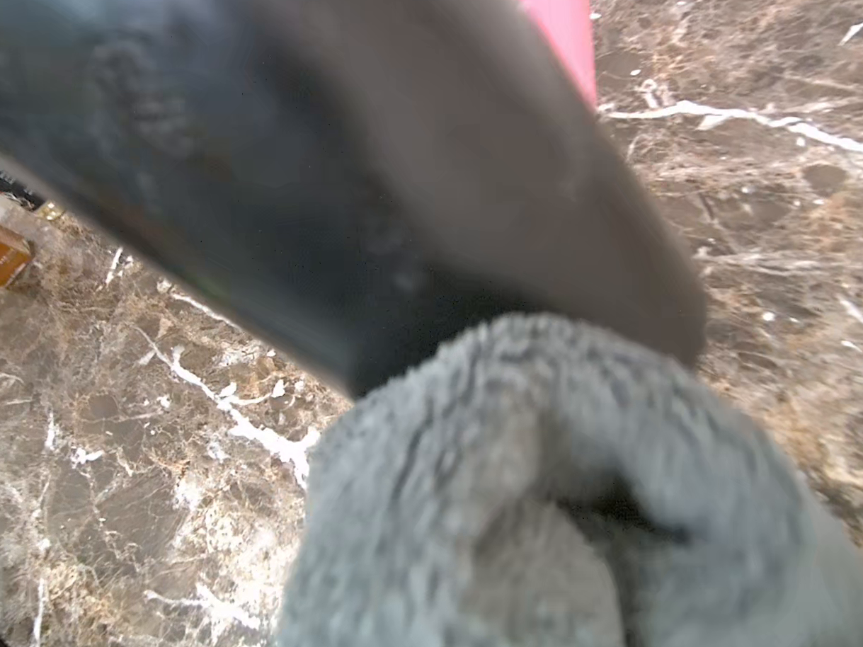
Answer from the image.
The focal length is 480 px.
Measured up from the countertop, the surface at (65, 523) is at 0.0 centimetres.
